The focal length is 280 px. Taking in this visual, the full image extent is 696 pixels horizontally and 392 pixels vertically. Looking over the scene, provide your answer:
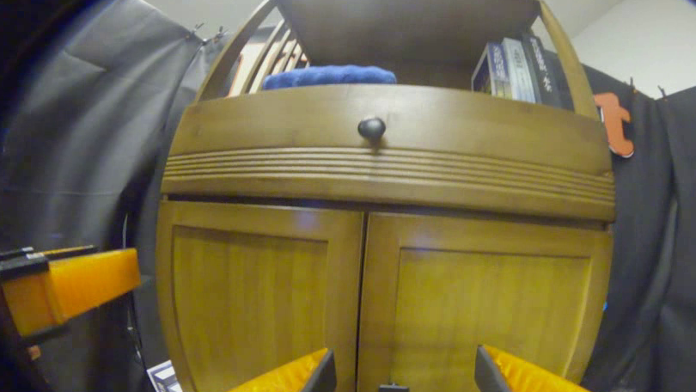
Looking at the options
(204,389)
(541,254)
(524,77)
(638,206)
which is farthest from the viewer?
(638,206)

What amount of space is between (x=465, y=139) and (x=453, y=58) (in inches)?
20.45

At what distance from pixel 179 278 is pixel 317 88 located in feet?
0.927

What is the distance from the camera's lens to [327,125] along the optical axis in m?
0.262

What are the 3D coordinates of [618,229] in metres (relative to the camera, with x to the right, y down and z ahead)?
(0.775, 0.070, 0.503)

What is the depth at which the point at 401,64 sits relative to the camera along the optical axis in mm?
650

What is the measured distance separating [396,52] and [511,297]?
68.1 centimetres

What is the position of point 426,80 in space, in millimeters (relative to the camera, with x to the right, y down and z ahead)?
(180, -341, 623)

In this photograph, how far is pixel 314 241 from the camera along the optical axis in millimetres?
241

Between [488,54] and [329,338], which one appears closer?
[329,338]

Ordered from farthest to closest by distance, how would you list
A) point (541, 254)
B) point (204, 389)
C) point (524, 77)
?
point (524, 77)
point (204, 389)
point (541, 254)

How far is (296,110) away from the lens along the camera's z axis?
0.276 metres

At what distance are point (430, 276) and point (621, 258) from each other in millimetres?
771

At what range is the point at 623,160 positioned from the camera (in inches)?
21.05

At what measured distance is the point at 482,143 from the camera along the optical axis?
0.753ft

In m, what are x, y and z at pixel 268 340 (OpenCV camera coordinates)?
(-0.088, 0.158, 0.233)

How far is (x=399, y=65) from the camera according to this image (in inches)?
25.61

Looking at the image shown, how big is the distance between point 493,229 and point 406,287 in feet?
0.313

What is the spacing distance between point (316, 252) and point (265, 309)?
0.085 meters

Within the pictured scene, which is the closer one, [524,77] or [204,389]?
[204,389]

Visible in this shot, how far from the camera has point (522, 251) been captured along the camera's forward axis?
19.9cm

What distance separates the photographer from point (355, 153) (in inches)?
9.78
